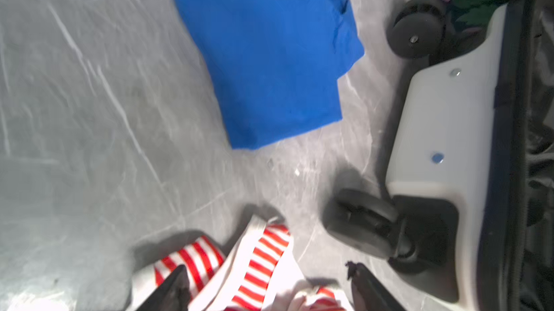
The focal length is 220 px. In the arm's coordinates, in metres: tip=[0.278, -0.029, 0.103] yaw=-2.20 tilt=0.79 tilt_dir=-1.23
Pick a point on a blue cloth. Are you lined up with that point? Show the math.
Blue cloth: pixel (271, 25)
Going straight down, the gripper lands at: (211, 236)
Error right in the image ≈ 0.036 m
Error up in the image ≈ 0.166 m
Image right, in the arm's axes = (cos(yaw), sin(yaw)) = (cos(-2.20), sin(-2.20)) = (-0.589, -0.808)
Image up, in the arm's axes = (-sin(yaw), cos(yaw)) = (0.808, -0.589)
Move = error right · image right + error up · image up = 0.036 · (-0.589, -0.808) + 0.166 · (0.808, -0.589) = (0.113, -0.127) m
New position = tip + move = (0.278, -0.029) + (0.113, -0.127) = (0.391, -0.156) m
Length of the move = √(0.113² + (-0.127)²) = 0.170 m
Lined up (within 0.02 m)? 0.170 ≥ 0.02, so no
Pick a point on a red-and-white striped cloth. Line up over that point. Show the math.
Red-and-white striped cloth: pixel (255, 304)
Going straight down, the gripper lands at: (211, 236)
Error right in the image ≈ 0.034 m
Error up in the image ≈ -0.050 m
Image right, in the arm's axes = (cos(yaw), sin(yaw)) = (cos(-2.20), sin(-2.20)) = (-0.589, -0.808)
Image up, in the arm's axes = (-sin(yaw), cos(yaw)) = (0.808, -0.589)
Move = error right · image right + error up · image up = 0.034 · (-0.589, -0.808) + (-0.050) · (0.808, -0.589) = (-0.060, 0.002) m
New position = tip + move = (0.278, -0.029) + (-0.060, 0.002) = (0.218, -0.027) m
Length of the move = √((-0.060)² + 0.002²) = 0.060 m
Lined up before the move (within 0.02 m)? 0.060 ≥ 0.02, so no
